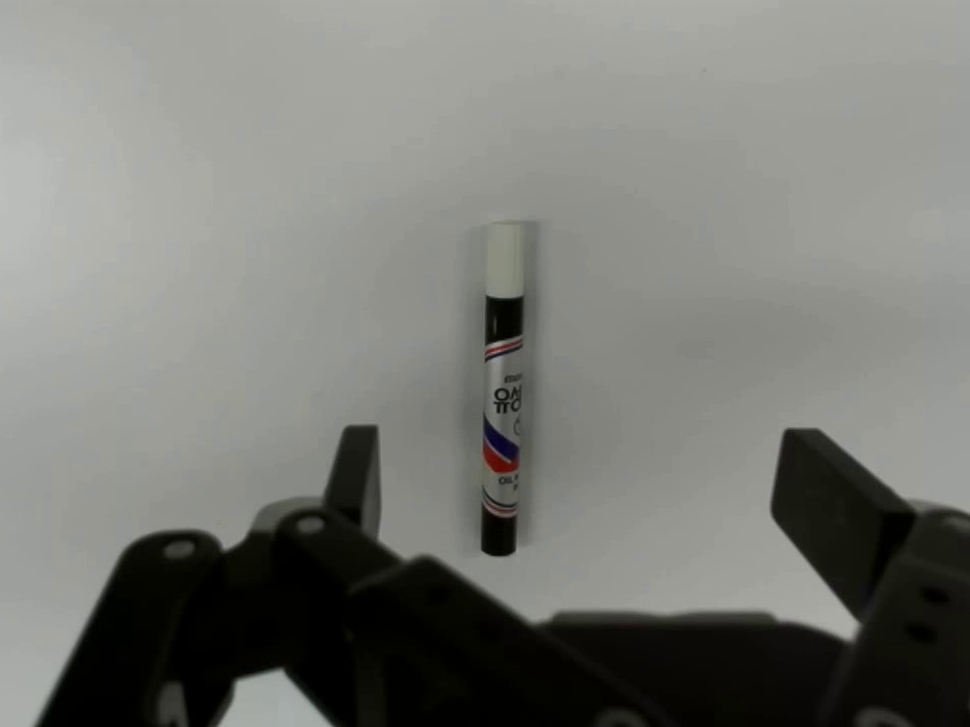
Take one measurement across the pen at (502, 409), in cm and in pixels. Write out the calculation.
Actual size ≈ 14.2 cm
Edge pixels: (500, 555), (505, 222)
Size in the image = √((505 - 500)² + (555 - 222)²) = 333 px
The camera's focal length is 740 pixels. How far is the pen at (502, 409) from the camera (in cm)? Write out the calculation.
Depth = focal length × actual size / size in the image = 740 × 14.2 / 333 = 31.6 cm
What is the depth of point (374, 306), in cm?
30.5
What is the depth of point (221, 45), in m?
0.276
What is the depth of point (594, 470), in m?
0.324
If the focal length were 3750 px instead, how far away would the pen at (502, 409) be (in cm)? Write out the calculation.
Depth = focal length × actual size / size in the image = 3750 × 14.2 / 333 = 159.9 cm
